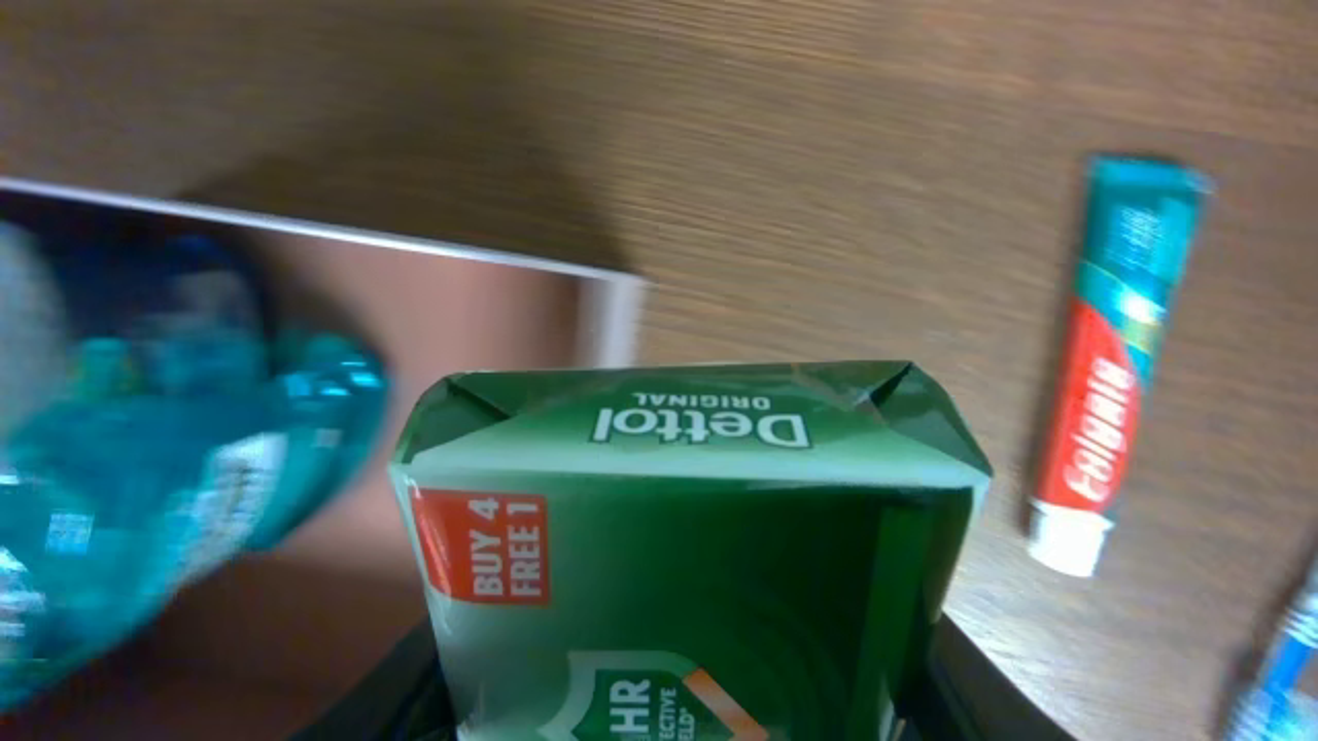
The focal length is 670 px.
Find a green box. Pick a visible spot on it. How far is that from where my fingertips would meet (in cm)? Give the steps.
Where the fingertips would meet: pixel (651, 614), depth: about 9.5 cm
Green box: pixel (688, 523), depth: about 5.7 cm
Forward = object depth - fingertip depth = 5.7 - 9.5 = -3.8 cm
Right of the fingertips: about 0.3 cm
Down from the fingertips: about -2.2 cm
Total distance = sqrt(forward^2 + right^2 + down^2) = sqrt((-3.8)^2 + 0.3^2 + (-2.2)^2) = 4.4 cm
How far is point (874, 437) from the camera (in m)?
0.062
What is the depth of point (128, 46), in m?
0.250
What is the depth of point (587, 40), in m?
0.242
